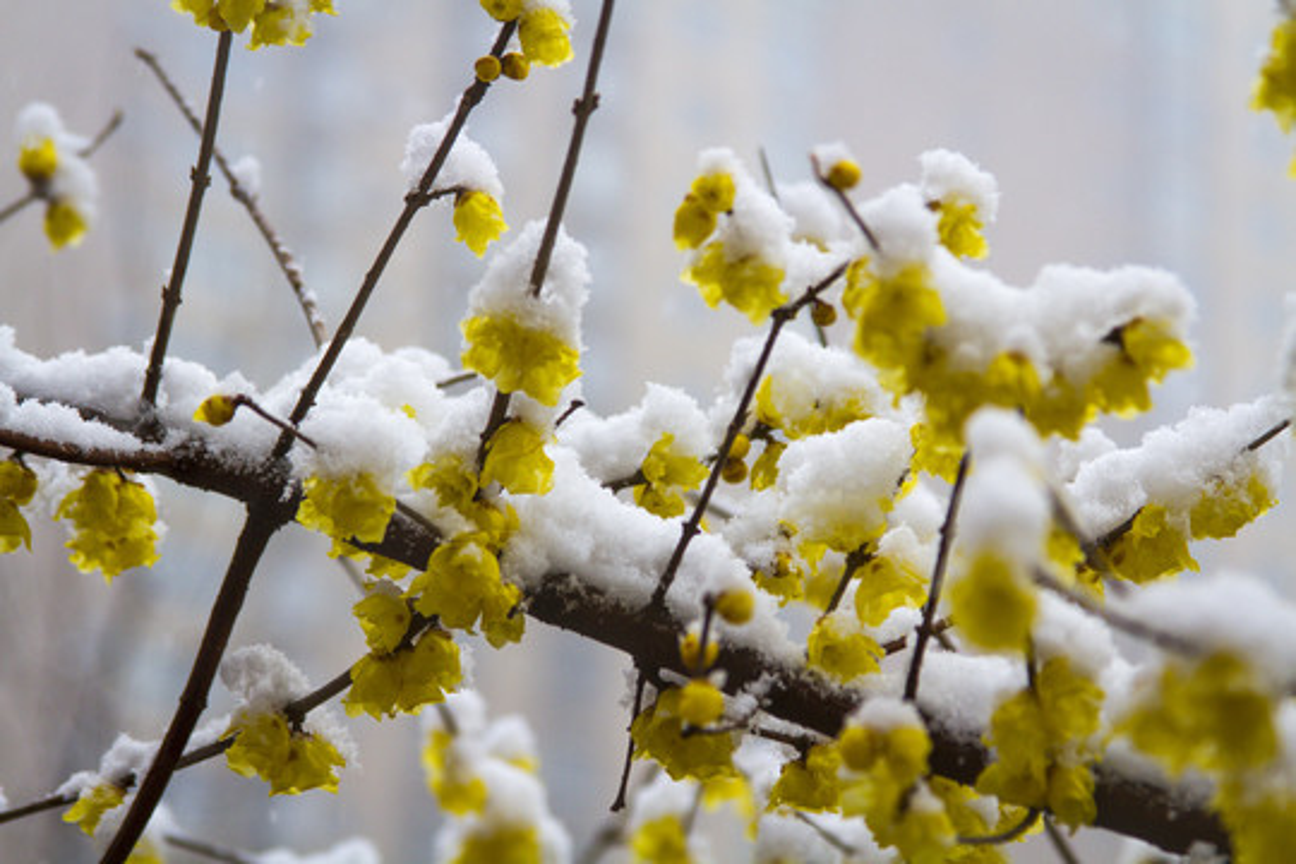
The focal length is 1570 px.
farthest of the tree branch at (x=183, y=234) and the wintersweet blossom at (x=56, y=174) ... wintersweet blossom
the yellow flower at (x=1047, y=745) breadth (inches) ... 0.8
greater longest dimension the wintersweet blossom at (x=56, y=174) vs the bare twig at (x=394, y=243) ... bare twig
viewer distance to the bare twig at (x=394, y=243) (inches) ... 12.6
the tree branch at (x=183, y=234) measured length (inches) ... 3.5
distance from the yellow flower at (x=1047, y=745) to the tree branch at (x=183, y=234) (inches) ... 8.1
